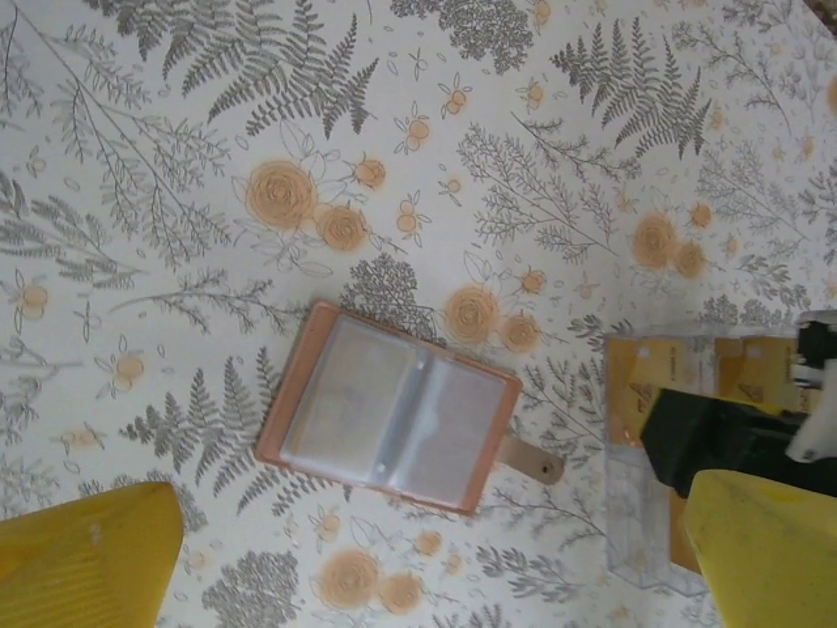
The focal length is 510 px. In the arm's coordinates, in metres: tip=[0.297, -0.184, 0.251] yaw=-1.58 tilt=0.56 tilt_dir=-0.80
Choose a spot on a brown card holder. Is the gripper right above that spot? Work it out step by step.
Brown card holder: at (544, 467)
Where the gripper would land: (273, 349)
Offset right in the image ≈ 0.172 m
Offset up in the image ≈ -0.088 m
Image right, in the arm's axes = (cos(yaw), sin(yaw)) = (cos(-1.58), sin(-1.58)) = (-0.009, -1.000)
Image up, in the arm's axes = (-sin(yaw), cos(yaw)) = (1.000, -0.009)
Move = offset right × image right + offset up × image up = 0.172 × (-0.009, -1.000) + (-0.088) × (1.000, -0.009) = (-0.090, -0.171) m
Target = tip + move = (0.297, -0.184) + (-0.090, -0.171) = (0.207, -0.355) m
Length of the move = √((-0.090)² + (-0.171)²) = 0.193 m
Lined up (within 0.02 m)? 0.193 ≥ 0.02, so no
